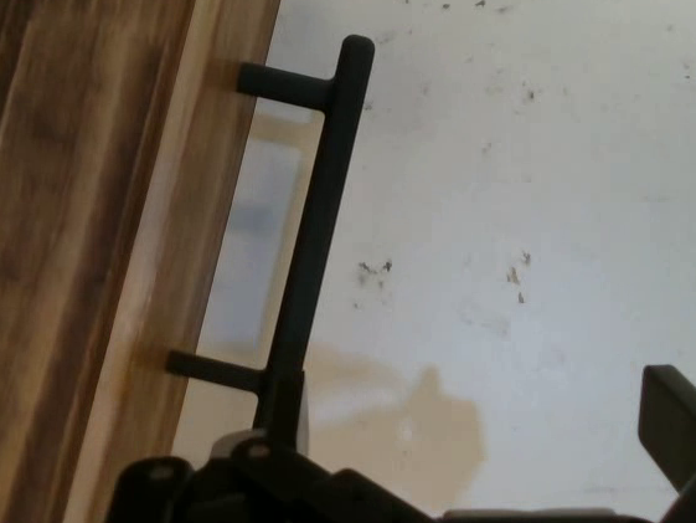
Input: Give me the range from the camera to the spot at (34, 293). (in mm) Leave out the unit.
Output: 245
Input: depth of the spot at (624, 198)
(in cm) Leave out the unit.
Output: 38.4
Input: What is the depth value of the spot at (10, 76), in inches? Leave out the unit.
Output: 10.0
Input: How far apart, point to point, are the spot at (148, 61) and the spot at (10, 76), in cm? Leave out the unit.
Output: 4.6
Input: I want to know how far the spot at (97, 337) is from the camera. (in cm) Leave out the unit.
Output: 24.8
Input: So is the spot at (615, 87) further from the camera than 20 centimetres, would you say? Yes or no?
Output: yes
